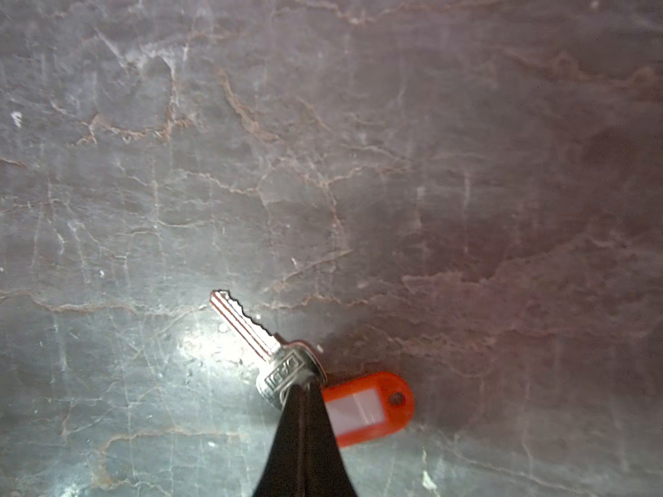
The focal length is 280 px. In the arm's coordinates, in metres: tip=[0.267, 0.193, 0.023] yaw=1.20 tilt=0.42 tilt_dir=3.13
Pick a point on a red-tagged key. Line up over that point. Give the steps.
Red-tagged key: at (372, 402)
Spot straight below the gripper: (301, 379)
Offset right in the picture ≈ 0.026 m
Offset up in the picture ≈ -0.006 m
Picture right, in the arm's axes = (cos(yaw), sin(yaw)) = (cos(1.20), sin(1.20)) = (0.362, 0.932)
Picture up, in the arm's axes = (-sin(yaw), cos(yaw)) = (-0.932, 0.362)
Move = offset right × picture right + offset up × picture up = 0.026 × (0.362, 0.932) + (-0.006) × (-0.932, 0.362) = (0.015, 0.022) m
Goal = tip + move = (0.267, 0.193) + (0.015, 0.022) = (0.282, 0.215) m
Distance to move = √(0.015² + 0.022²) = 0.027 m
Lined up before moving (within 0.02 m)? 0.027 ≥ 0.02, so no
